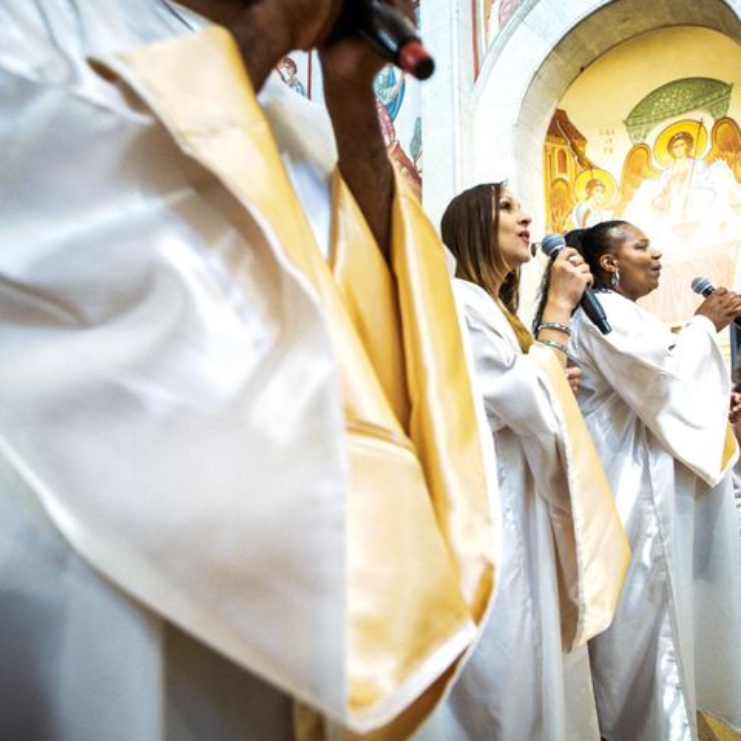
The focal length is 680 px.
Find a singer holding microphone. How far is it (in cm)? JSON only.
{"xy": [664, 504], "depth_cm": 170.2}
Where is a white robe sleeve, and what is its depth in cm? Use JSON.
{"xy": [664, 380], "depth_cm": 170.2}
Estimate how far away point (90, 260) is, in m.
0.607
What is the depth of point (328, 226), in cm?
75.3
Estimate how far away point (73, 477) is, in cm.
59.0
